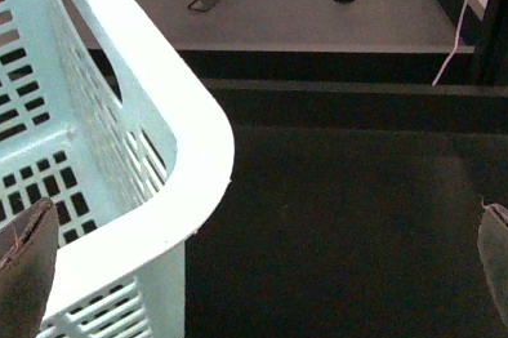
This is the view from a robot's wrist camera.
depth at the pale mint-green slotted plastic basket at (187, 134):
6.7 in
the pale mint-green slotted plastic basket at (187, 134) offset from gripper (L/R):
Left: 0.8 in
